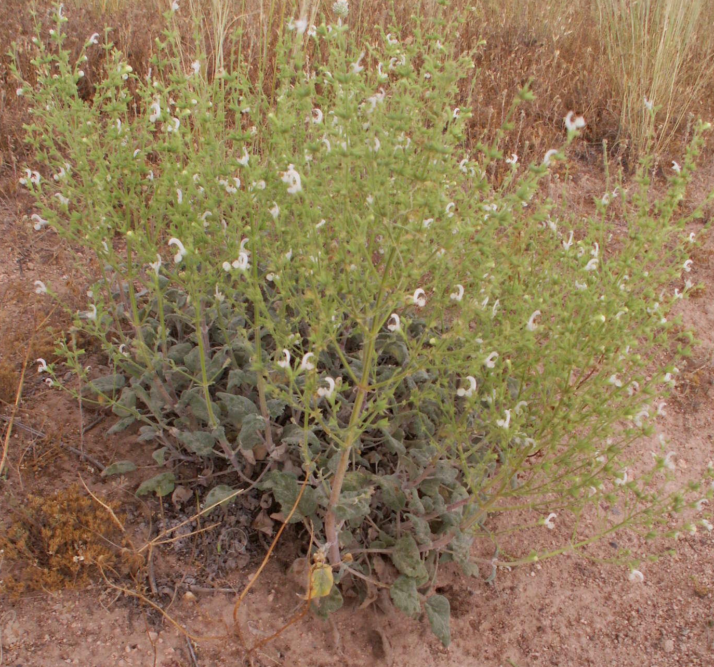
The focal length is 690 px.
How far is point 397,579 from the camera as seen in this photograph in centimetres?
256

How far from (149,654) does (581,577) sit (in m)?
1.84

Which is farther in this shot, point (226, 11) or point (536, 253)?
point (226, 11)

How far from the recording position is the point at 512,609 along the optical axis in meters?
2.87

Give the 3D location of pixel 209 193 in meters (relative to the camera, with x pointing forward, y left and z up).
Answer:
(2.35, 0.50, 0.48)

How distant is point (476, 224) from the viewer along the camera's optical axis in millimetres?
2042

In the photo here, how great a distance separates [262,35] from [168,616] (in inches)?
169

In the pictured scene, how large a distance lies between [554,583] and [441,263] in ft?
5.82

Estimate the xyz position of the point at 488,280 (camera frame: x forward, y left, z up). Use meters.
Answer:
(2.08, -0.40, 0.16)

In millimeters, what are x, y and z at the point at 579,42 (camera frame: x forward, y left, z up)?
(6328, -2043, 2671)

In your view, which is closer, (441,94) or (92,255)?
(441,94)

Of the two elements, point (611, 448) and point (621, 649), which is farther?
point (621, 649)

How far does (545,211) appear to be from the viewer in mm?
2010

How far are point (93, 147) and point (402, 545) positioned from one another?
6.10 feet

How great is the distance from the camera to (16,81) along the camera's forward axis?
4733mm

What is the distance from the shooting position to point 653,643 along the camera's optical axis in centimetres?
285

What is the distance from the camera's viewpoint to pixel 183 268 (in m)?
3.25

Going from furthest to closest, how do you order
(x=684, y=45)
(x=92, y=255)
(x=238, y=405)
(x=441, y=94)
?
(x=684, y=45), (x=92, y=255), (x=238, y=405), (x=441, y=94)

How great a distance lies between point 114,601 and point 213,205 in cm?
145

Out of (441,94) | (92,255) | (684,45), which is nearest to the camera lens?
(441,94)

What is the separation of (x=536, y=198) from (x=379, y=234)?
2892 millimetres

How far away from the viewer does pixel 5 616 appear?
237 cm

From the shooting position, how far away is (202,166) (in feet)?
7.79
